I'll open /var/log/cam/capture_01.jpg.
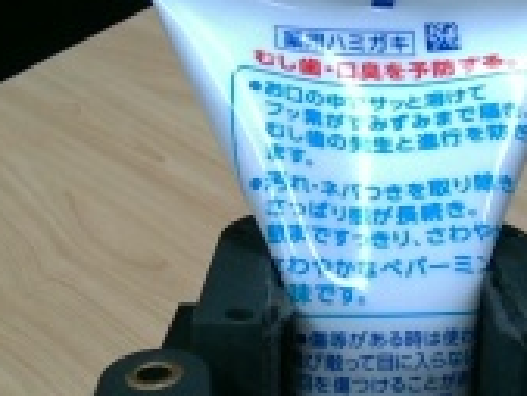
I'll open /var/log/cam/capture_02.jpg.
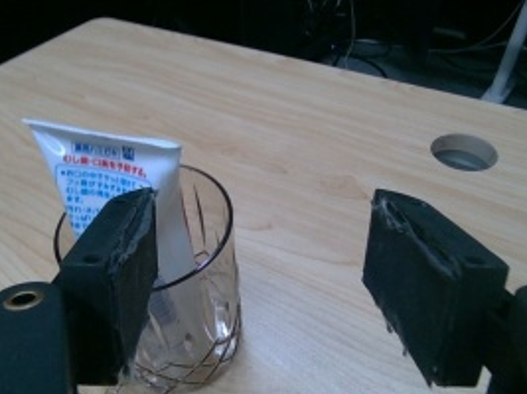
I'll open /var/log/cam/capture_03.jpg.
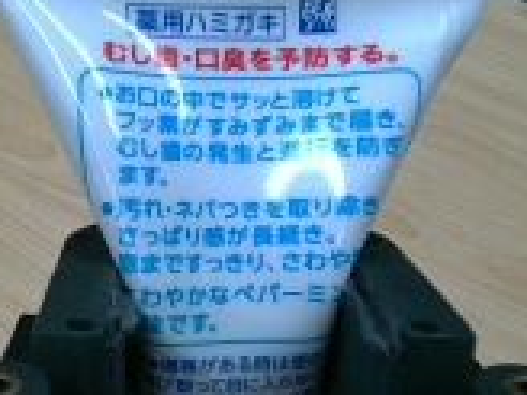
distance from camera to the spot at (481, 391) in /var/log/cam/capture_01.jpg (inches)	3.4
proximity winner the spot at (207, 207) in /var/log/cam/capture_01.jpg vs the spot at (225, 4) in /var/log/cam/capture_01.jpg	spot at (225, 4) in /var/log/cam/capture_01.jpg
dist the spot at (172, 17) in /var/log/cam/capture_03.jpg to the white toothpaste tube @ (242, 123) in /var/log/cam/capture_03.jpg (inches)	0.6
